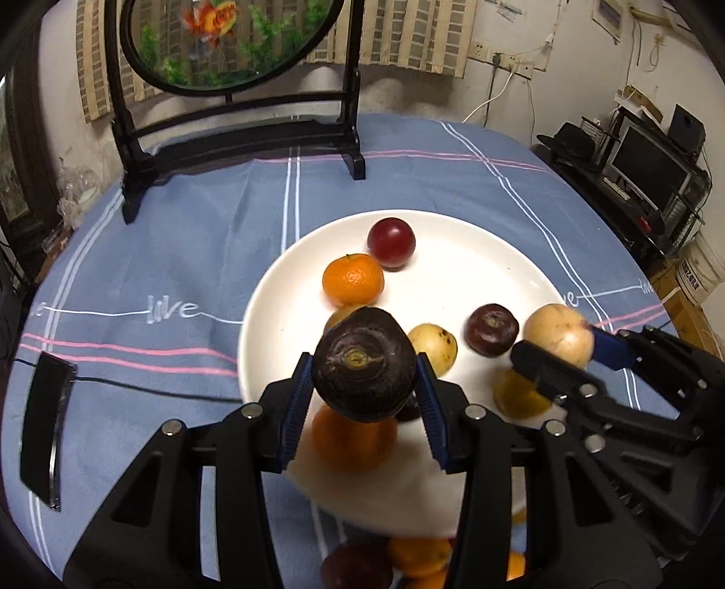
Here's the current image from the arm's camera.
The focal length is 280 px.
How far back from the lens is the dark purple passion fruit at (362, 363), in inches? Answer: It's roughly 4.2 inches from the lens.
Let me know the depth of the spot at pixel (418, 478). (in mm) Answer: Estimated at 139 millimeters.
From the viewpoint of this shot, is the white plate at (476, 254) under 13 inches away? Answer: Yes
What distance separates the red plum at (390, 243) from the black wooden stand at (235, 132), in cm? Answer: That's roughly 29.4 centimeters.
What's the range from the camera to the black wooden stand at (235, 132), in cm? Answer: The black wooden stand at (235, 132) sits about 32.2 centimeters away.
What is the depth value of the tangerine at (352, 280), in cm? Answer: 18.6 centimeters.
